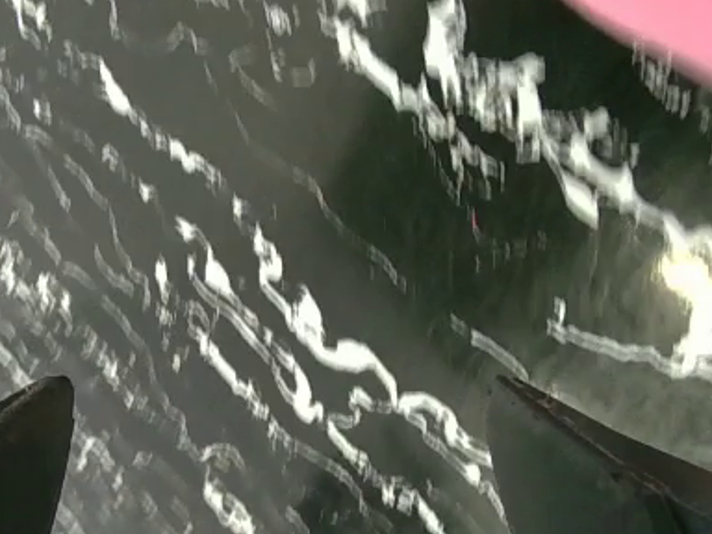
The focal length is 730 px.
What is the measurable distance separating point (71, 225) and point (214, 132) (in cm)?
16.2

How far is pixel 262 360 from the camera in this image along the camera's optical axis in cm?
36.1

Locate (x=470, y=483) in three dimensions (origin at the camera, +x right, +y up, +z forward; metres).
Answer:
(0.047, -0.089, 0.301)

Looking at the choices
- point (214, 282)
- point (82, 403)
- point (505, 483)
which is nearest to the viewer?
point (505, 483)

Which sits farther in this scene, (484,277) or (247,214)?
(247,214)

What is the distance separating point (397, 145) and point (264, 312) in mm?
119

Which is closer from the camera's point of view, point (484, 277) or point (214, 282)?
point (484, 277)

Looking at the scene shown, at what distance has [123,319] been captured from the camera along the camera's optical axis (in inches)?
17.16

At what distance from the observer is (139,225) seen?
39.2 cm

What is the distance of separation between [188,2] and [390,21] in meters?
0.106

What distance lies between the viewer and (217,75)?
1.033 feet

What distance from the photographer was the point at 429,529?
0.325 meters

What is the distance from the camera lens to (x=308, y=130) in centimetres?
29.3

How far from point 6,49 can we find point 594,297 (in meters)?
0.364

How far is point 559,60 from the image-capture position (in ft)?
0.734

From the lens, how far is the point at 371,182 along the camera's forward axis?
0.282 meters

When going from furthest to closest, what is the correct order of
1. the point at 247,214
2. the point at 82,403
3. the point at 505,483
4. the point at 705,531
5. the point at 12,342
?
the point at 12,342
the point at 82,403
the point at 247,214
the point at 505,483
the point at 705,531

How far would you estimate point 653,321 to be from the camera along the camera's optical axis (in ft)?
0.760

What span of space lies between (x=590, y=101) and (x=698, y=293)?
0.211ft

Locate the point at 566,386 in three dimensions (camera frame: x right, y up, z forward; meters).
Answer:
(0.073, -0.042, 0.258)

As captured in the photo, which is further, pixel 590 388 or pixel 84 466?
pixel 84 466

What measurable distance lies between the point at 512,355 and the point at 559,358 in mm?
18

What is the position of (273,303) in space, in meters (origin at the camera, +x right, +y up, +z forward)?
(-0.039, -0.017, 0.342)
